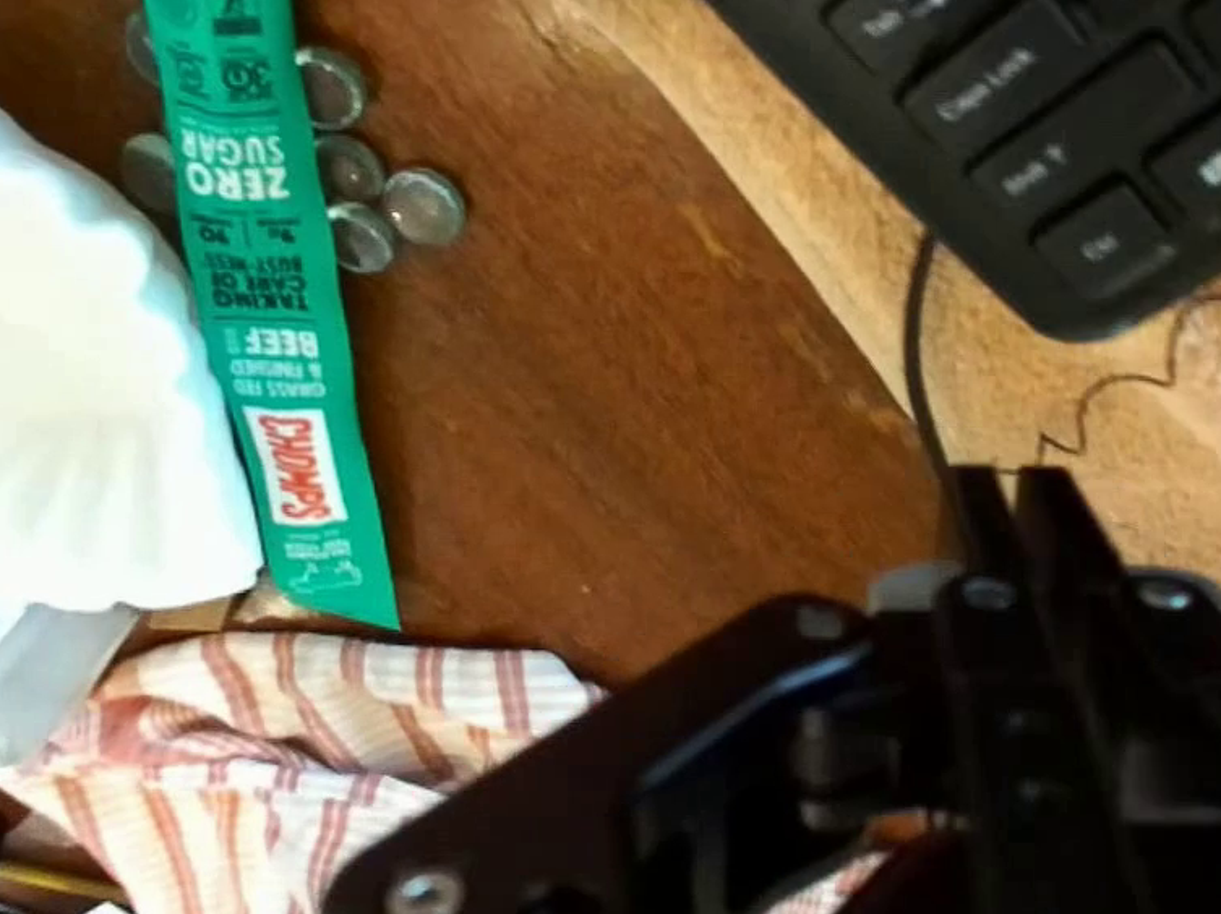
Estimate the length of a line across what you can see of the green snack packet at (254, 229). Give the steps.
True span ≈ 3.5 cm
Edge pixels: (180, 242), (331, 217)
Span in the image = √((331 - 180)² + (242 - 217)²) = 153 px
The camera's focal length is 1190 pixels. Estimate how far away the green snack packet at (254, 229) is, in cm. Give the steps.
Depth = focal length × true span / span in the image = 1190 × 3.5 / 153 = 27.2 cm
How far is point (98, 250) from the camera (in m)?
0.248
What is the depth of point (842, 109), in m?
0.203
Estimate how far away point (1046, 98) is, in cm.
20.0
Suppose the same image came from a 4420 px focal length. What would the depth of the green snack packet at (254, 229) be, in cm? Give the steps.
Depth = focal length × true span / span in the image = 4420 × 3.5 / 153 = 101.1 cm
